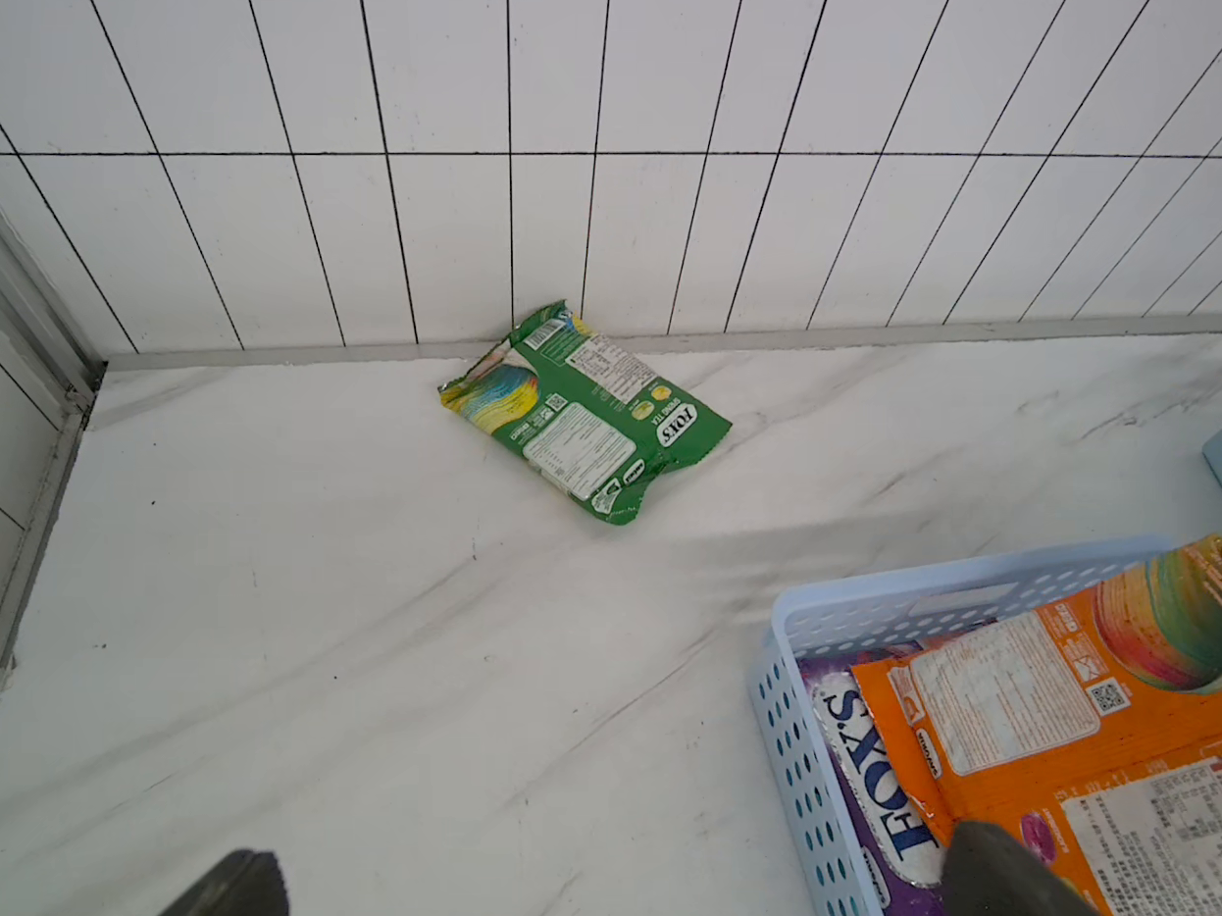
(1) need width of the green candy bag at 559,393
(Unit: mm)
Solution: 157
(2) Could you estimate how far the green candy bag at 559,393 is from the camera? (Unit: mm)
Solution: 476
